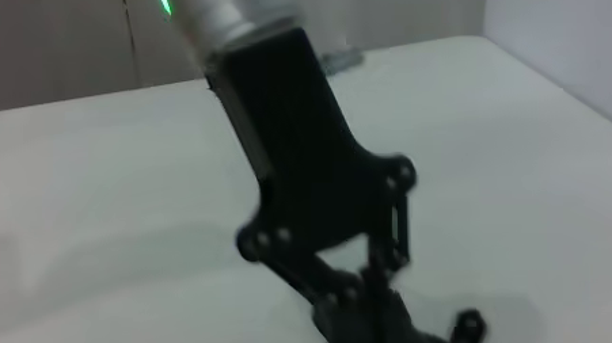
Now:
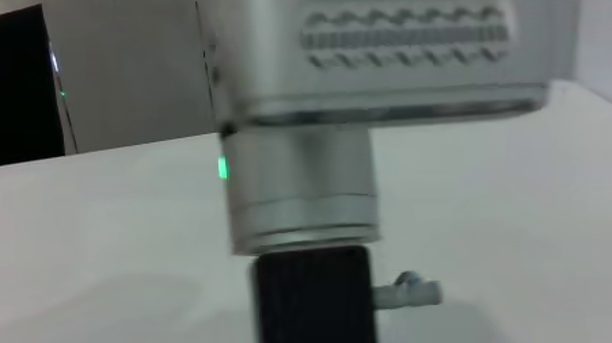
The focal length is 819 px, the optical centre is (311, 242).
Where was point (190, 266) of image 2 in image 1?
[97, 229]
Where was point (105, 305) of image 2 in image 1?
[8, 271]
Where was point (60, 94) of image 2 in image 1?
out of view
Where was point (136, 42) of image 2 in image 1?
out of view
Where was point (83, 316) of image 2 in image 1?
out of view
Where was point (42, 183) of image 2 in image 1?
out of view
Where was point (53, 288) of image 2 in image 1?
out of view
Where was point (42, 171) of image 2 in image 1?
out of view
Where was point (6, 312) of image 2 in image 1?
out of view
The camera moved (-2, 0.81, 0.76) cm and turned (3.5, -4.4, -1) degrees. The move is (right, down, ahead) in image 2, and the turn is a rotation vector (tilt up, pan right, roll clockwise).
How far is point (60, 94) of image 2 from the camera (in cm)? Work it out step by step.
Same point in image 1: out of view, so can't triangulate
Depth ≈ 205.0 cm
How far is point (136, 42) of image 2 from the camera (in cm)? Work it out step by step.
Same point in image 1: out of view, so can't triangulate
Depth ≈ 202.2 cm
